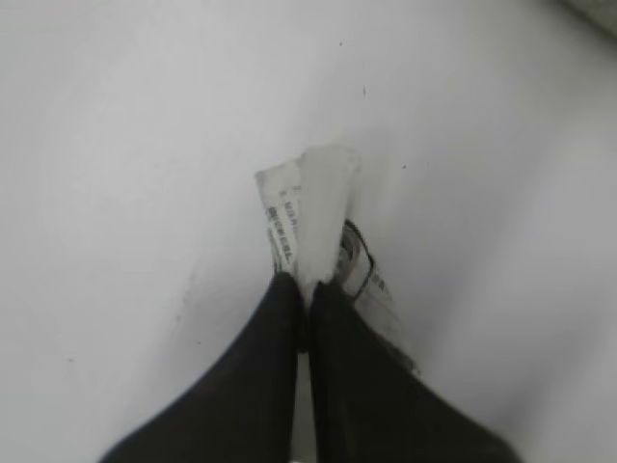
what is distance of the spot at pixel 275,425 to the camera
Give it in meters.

0.062

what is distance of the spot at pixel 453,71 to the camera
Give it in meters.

0.146

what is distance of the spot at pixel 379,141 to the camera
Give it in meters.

0.148

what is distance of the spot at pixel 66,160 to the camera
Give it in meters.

0.142

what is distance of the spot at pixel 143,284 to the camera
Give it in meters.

0.150

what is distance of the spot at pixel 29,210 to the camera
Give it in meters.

0.144

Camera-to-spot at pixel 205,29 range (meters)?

0.138

